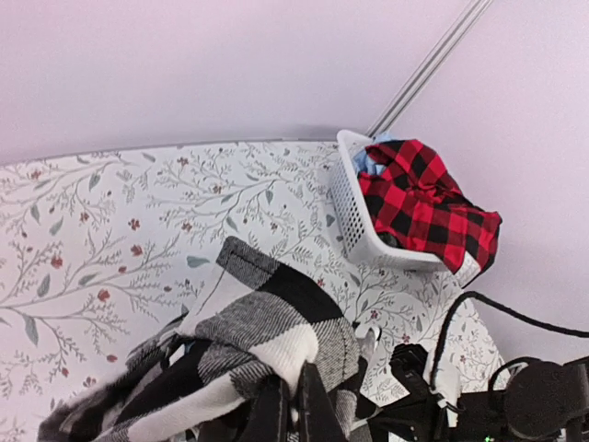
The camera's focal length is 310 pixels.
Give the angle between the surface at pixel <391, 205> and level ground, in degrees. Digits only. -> 39
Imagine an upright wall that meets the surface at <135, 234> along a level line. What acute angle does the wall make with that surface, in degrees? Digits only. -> 90
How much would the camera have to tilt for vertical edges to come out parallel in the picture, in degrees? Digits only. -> 45
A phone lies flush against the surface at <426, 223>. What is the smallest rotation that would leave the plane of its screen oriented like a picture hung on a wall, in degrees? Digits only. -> 52
